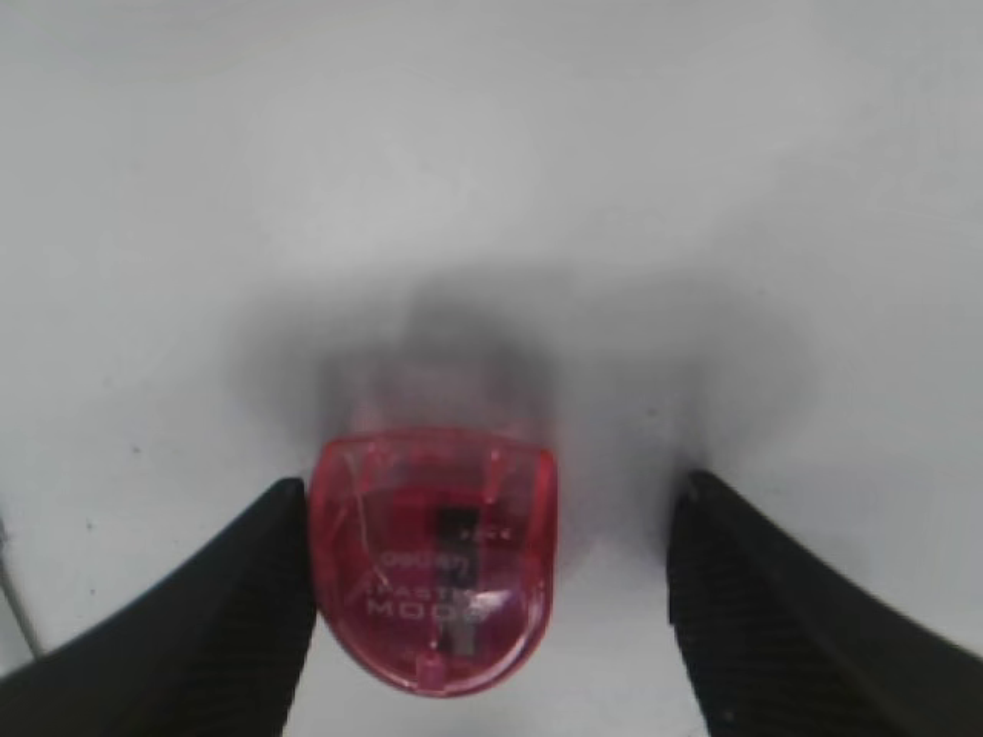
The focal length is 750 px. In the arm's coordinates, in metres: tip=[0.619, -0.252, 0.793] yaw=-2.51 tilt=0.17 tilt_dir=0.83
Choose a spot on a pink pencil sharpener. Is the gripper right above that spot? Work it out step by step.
Pink pencil sharpener: pixel (433, 561)
Spot straight below the gripper: (487, 497)
Offset right in the image ≈ -0.005 m
Offset up in the image ≈ 0.001 m
Image right, in the arm's axes = (cos(yaw), sin(yaw)) = (cos(-2.51), sin(-2.51)) = (-0.807, -0.590)
Image up, in the arm's axes = (-sin(yaw), cos(yaw)) = (0.590, -0.807)
Move = offset right × image right + offset up × image up = -0.005 × (-0.807, -0.590) + 0.001 × (0.590, -0.807) = (0.005, 0.002) m
Goal = tip + move = (0.619, -0.252) + (0.005, 0.002) = (0.624, -0.250) m
Distance to move = √(0.005² + 0.002²) = 0.005 m
Lined up (within 0.02 m)? 0.005 < 0.02, so yes
